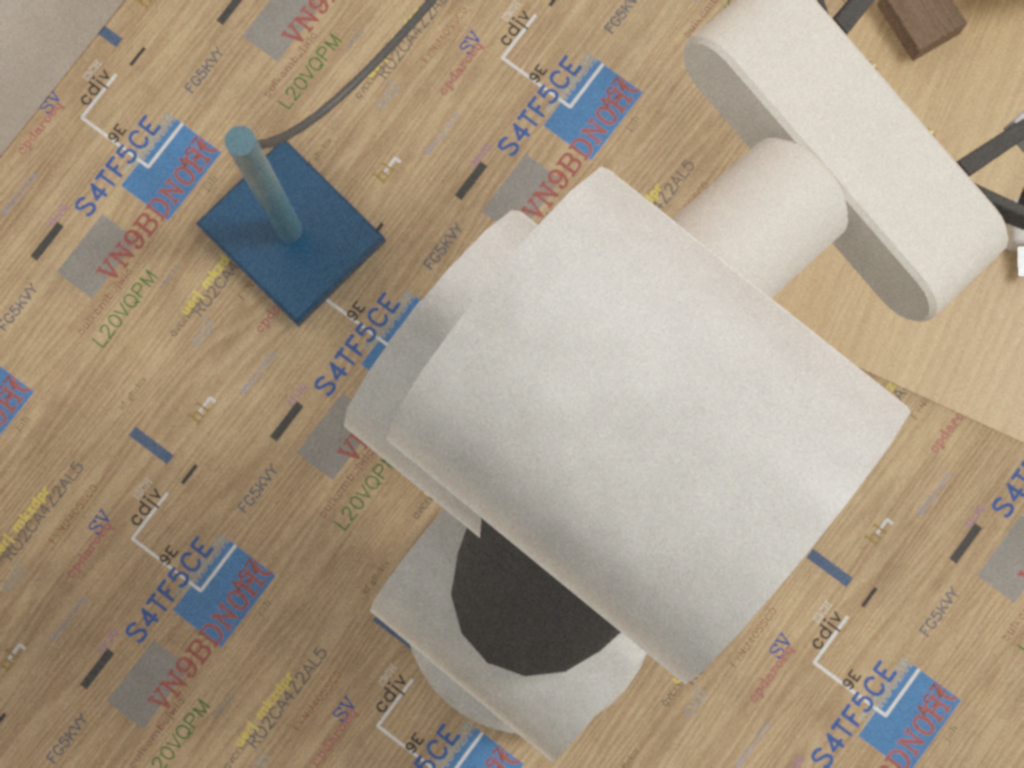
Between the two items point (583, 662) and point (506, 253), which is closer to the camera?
point (506, 253)

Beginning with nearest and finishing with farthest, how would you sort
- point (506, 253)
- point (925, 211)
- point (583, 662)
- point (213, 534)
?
point (506, 253) → point (925, 211) → point (583, 662) → point (213, 534)

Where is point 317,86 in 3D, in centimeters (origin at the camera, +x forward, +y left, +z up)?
(118.4, 11.0, 16.9)

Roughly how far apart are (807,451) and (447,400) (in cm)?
9.7

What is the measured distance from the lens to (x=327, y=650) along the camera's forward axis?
114.3 cm

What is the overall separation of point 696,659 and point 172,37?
28.29 inches

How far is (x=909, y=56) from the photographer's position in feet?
3.87

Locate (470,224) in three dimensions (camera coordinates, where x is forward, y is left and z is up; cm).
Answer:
(117.3, 2.3, 9.0)

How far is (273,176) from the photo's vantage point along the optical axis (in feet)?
3.37

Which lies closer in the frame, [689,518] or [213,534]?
[689,518]

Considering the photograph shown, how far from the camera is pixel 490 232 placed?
2.388 feet

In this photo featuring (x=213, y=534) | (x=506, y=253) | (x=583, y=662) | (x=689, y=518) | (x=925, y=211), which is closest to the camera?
(x=689, y=518)

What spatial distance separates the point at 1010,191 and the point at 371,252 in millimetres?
359

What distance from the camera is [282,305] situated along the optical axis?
3.781 ft

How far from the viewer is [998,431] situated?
1155 millimetres

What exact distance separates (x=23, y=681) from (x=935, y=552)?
50.4cm

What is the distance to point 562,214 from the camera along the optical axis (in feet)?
1.85

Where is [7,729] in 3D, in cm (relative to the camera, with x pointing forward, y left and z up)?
(113.9, 27.5, -18.8)

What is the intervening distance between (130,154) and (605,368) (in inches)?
26.86

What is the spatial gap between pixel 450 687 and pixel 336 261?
0.796 feet

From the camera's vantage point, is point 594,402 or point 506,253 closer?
point 594,402

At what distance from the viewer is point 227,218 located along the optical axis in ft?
3.80

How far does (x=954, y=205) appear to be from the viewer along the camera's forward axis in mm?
798
